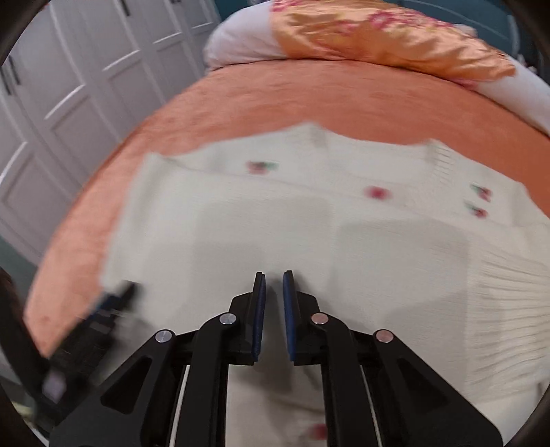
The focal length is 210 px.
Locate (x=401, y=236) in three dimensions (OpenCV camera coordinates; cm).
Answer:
(8.8, 0.8, 13.1)

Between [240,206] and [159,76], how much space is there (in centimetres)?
136.8

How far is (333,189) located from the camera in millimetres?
174

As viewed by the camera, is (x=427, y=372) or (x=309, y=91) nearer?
(x=427, y=372)

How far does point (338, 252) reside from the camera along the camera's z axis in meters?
0.133

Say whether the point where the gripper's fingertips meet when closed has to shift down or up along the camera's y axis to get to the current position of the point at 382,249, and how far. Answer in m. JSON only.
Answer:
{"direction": "up", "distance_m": 0.021}

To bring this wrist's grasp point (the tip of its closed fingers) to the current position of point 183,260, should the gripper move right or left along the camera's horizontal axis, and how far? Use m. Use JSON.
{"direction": "left", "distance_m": 0.071}

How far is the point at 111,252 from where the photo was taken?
0.566 feet

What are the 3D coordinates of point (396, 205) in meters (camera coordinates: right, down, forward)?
(0.096, -0.016, 0.149)

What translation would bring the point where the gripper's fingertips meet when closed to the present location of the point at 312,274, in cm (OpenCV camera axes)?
(2.2, -0.6, 0.0)

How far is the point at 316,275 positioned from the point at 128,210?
193 mm

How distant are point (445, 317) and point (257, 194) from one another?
16.4 centimetres

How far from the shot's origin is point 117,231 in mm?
179

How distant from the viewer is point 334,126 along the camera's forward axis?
24.2 centimetres

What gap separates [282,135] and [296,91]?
0.607ft

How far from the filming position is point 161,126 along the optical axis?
0.384 metres

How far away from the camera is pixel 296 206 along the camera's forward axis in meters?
0.153

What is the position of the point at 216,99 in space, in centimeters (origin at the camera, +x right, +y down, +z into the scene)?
(-13.1, -27.8, 39.8)

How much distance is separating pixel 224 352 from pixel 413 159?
224 mm

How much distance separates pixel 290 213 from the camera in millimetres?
151

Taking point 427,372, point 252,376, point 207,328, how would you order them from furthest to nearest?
1. point 252,376
2. point 207,328
3. point 427,372

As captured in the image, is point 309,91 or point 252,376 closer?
point 252,376

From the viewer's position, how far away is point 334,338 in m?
0.067

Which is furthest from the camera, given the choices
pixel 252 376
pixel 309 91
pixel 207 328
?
pixel 309 91

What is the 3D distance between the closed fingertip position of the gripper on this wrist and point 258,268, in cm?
1.7

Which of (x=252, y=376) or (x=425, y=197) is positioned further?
(x=425, y=197)

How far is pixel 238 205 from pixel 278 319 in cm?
9.0
